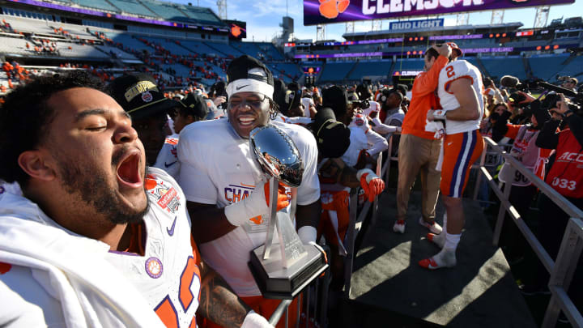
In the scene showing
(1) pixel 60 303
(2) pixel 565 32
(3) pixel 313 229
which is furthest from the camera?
(2) pixel 565 32

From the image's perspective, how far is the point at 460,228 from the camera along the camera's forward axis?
293 centimetres

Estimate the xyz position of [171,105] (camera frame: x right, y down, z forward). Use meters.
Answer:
(-0.78, -0.38, 1.79)

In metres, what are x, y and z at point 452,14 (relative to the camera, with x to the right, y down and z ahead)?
(20.32, -18.94, 34.88)

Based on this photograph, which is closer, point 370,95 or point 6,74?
point 370,95

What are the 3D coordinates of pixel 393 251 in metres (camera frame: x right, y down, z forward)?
(1.22, 1.05, 3.30)

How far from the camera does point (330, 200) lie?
113 inches

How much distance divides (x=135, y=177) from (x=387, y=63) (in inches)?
2008

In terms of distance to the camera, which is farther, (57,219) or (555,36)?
(555,36)

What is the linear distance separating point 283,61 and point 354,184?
5223cm

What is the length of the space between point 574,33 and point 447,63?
183 ft

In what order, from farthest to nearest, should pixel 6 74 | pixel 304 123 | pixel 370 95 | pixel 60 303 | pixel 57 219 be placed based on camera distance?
pixel 6 74, pixel 370 95, pixel 304 123, pixel 57 219, pixel 60 303

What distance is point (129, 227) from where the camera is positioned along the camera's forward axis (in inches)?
43.9

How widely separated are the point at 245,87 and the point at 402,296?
2411 millimetres

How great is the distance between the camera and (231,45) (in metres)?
49.2

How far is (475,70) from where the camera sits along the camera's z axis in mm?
2766

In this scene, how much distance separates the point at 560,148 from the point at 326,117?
2.57 m

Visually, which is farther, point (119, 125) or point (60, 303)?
point (119, 125)

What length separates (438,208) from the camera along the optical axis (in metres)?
4.34

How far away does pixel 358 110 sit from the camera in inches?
166

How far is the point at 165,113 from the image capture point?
1788 millimetres

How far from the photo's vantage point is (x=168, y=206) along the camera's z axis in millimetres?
1227

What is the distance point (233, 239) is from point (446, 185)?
2.36 m
